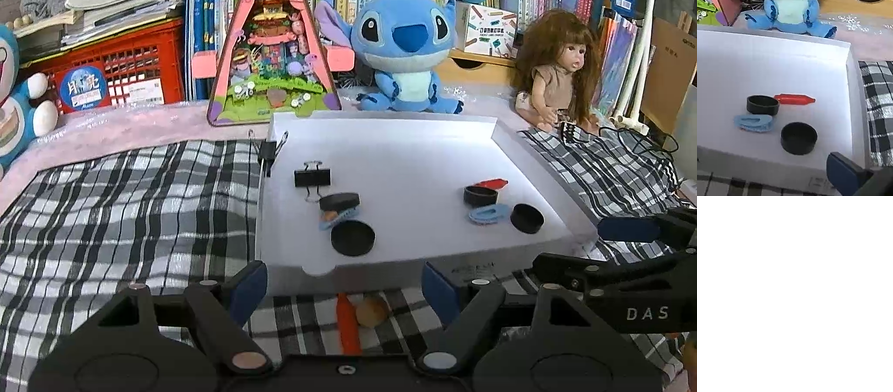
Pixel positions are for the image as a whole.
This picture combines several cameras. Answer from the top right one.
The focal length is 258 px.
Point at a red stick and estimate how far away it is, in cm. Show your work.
Location: (795, 99)
Opposite edges: (775, 98), (815, 100)
Apparent size = √((815 - 775)² + (100 - 98)²) = 40 px
True size ≈ 4.4 cm
Distance from the camera = focal length × true size / apparent size = 258 × 4.4 / 40 = 28.4 cm
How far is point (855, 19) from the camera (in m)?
0.474
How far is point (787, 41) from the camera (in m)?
0.360
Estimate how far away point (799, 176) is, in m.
0.182
